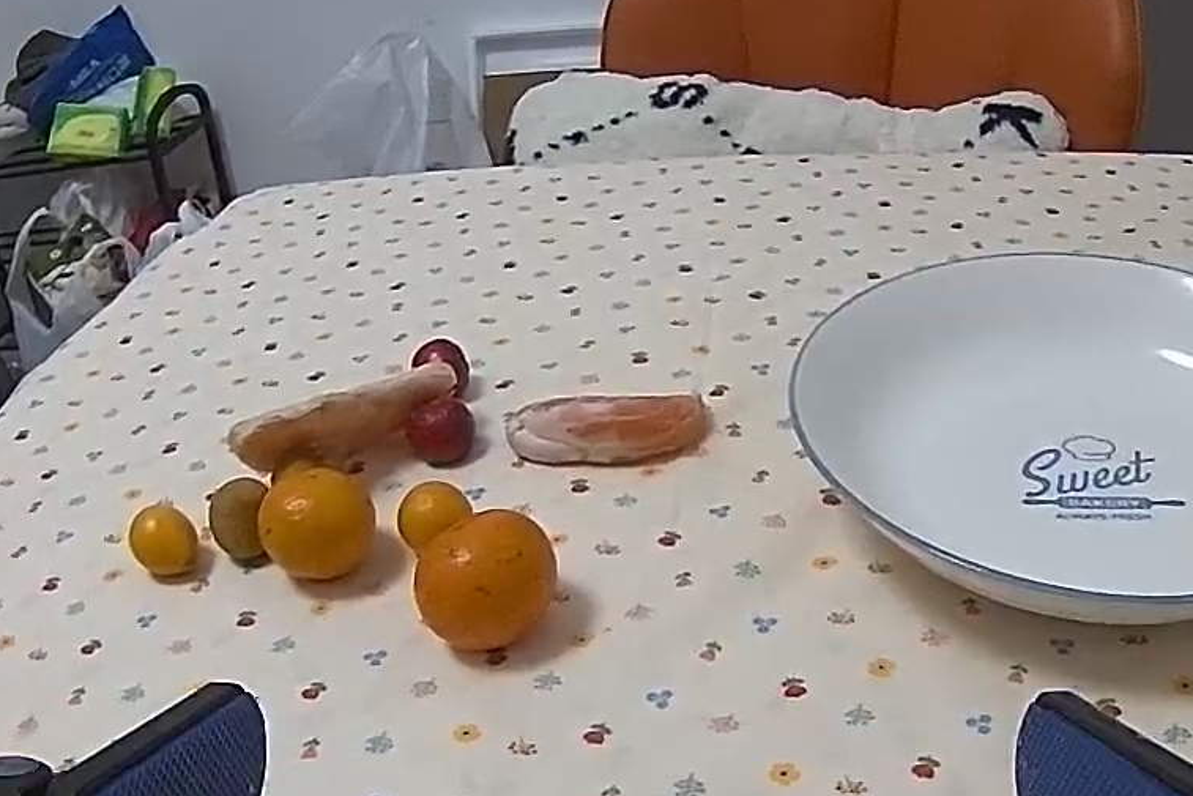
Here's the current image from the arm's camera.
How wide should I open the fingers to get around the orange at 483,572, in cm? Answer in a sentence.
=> I'd put it at 4.3 cm.
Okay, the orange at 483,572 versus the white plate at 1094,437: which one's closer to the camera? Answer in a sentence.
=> The orange is the nearer one.
